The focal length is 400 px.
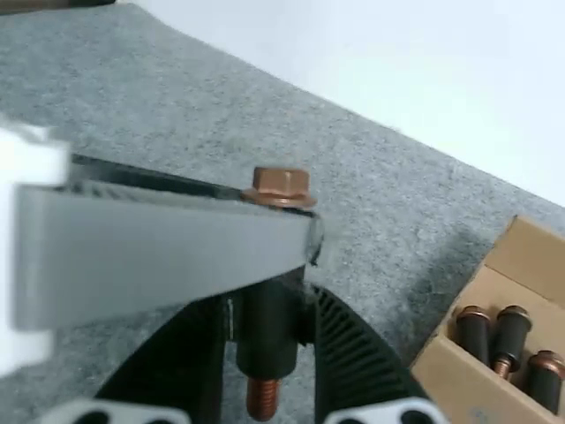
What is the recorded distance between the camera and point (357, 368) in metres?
0.089

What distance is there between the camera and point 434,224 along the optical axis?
1.134 ft

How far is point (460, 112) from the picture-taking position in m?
0.427

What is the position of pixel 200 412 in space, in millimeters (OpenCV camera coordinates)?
(-18, 38, 76)

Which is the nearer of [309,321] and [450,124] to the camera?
[309,321]

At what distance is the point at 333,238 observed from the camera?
0.307m

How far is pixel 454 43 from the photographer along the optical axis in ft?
1.320

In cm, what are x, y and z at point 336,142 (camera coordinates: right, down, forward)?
(4.7, -7.5, 42.7)

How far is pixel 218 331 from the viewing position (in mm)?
101

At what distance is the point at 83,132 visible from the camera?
14.01 inches

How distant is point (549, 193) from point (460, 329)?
245 millimetres

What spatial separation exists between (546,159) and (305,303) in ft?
1.260

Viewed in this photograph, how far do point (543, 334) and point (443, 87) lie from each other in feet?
0.875

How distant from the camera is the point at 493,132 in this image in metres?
0.416

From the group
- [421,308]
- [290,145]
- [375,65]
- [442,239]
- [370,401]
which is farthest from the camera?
[375,65]

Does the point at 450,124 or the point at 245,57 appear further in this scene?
the point at 245,57

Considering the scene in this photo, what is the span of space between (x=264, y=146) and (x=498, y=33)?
0.246 meters

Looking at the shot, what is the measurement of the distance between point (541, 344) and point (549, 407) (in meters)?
0.060

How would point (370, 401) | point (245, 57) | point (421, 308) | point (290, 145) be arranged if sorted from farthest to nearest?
point (245, 57) → point (290, 145) → point (421, 308) → point (370, 401)

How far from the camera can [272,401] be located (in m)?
0.122

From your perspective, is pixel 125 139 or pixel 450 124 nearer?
pixel 125 139

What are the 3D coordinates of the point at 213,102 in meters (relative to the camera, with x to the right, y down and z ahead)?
(-0.089, -0.123, 0.446)
